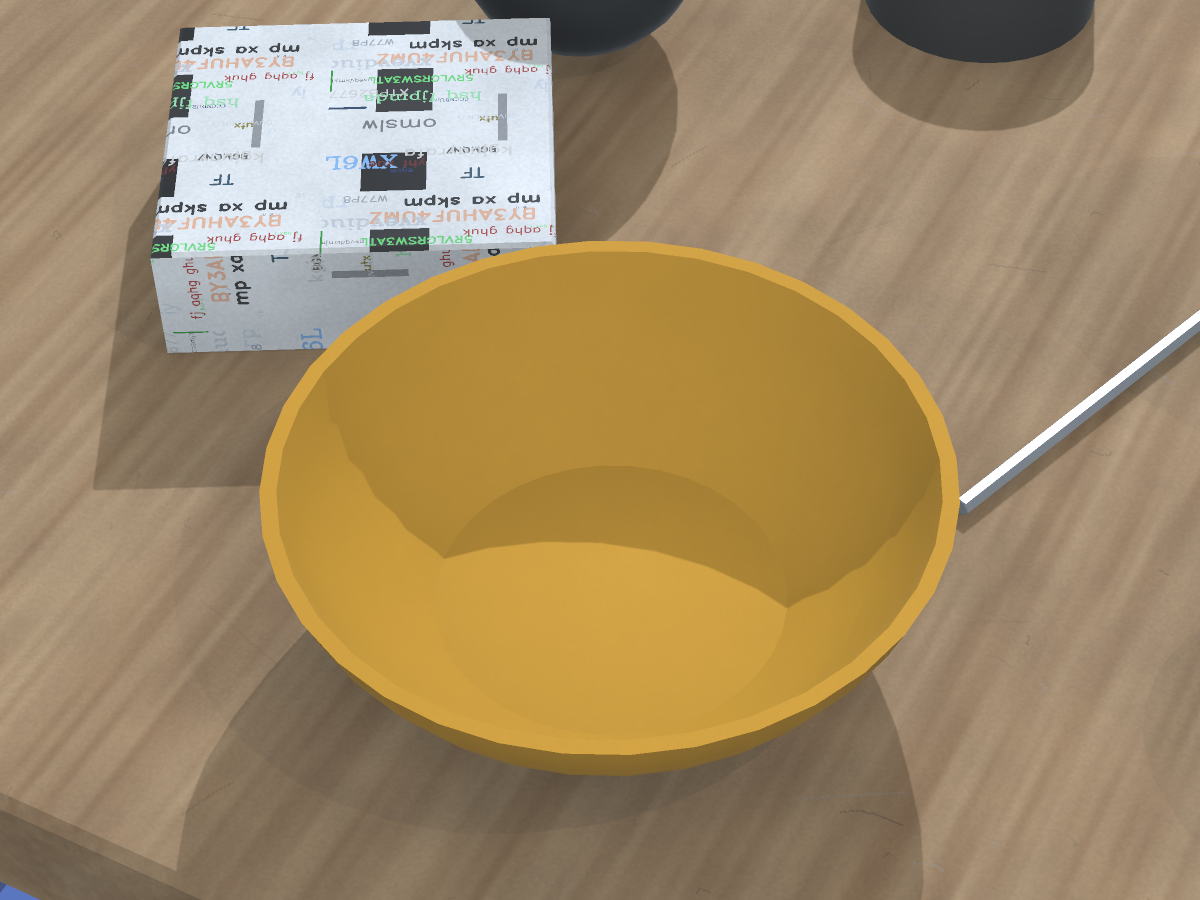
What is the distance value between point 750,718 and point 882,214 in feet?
0.56

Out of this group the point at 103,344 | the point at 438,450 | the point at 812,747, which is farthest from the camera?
the point at 103,344

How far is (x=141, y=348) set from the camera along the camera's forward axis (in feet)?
1.80

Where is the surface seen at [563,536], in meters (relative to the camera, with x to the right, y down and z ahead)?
(-0.007, 0.016, 0.507)

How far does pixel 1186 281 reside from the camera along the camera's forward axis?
0.56 meters

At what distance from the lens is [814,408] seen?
508 mm

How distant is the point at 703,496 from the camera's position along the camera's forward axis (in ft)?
1.69

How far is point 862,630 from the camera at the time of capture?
0.47 meters

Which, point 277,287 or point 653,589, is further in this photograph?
point 277,287

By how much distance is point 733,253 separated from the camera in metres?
0.57

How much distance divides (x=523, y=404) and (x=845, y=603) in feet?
0.26

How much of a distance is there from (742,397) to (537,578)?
54 mm

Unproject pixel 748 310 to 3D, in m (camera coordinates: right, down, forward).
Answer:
(0.028, -0.027, 0.513)

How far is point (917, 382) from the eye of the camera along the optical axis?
1.603ft

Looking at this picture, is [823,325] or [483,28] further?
[483,28]

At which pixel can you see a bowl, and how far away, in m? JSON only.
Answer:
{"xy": [609, 505], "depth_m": 0.513}

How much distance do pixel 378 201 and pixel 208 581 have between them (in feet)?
0.28

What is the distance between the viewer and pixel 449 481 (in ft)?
1.68
